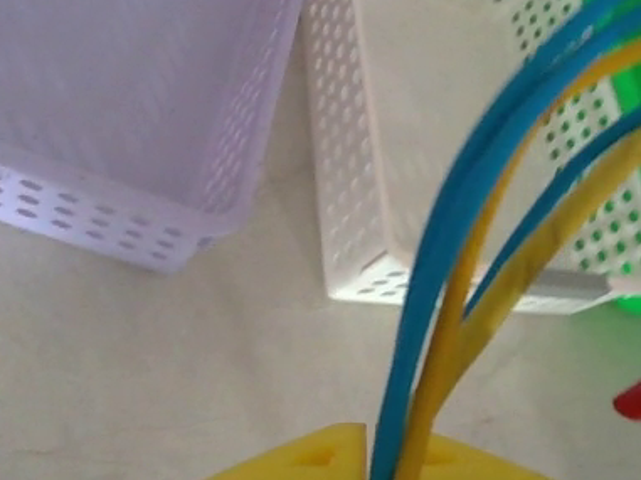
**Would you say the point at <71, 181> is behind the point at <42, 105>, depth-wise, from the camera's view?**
no

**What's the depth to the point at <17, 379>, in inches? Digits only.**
11.5

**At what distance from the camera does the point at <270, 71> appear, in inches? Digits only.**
12.5

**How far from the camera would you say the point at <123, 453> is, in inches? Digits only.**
11.7

